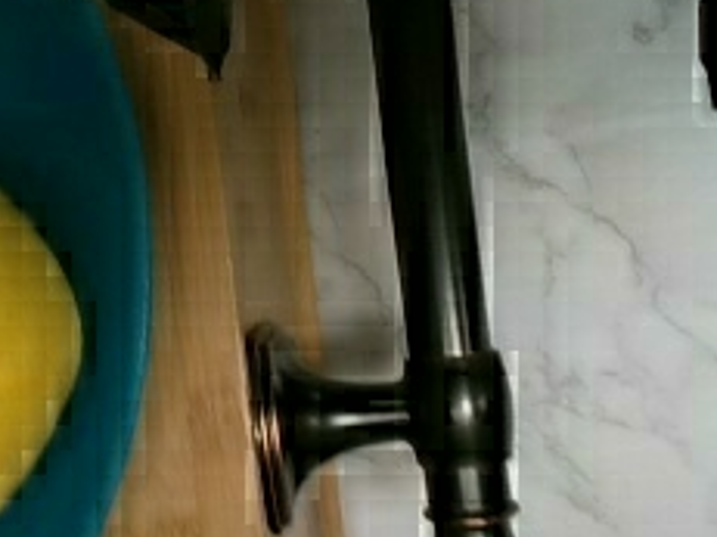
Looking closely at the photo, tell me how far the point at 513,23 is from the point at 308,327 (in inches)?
4.95

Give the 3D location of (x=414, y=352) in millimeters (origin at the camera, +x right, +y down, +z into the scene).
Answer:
(14, 22, 251)

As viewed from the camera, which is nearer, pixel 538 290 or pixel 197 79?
pixel 197 79

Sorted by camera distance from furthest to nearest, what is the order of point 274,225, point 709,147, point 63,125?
point 709,147 → point 274,225 → point 63,125

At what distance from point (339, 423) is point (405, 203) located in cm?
5.9

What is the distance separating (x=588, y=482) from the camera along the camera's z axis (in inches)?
13.16

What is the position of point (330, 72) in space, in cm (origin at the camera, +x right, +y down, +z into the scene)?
(-1.0, -7.0, 34.3)

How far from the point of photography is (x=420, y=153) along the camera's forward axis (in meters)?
0.248

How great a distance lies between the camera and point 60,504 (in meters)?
0.193

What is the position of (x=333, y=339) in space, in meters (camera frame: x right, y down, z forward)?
(-0.009, 0.026, 0.343)

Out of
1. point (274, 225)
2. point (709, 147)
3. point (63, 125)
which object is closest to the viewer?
point (63, 125)

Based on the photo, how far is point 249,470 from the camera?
21.1 cm

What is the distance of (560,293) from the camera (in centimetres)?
33.4

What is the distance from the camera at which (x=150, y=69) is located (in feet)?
0.697

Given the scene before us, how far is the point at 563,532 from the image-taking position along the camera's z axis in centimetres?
33.5

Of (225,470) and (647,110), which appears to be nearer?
(225,470)

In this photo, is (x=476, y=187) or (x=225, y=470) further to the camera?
(x=476, y=187)

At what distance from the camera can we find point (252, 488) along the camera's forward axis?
0.211 meters

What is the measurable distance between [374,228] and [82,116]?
161mm

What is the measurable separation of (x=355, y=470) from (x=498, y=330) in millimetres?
70

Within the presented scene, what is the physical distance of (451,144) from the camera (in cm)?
25.0

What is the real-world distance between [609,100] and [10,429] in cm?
23.9

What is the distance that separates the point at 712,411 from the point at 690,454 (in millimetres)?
16
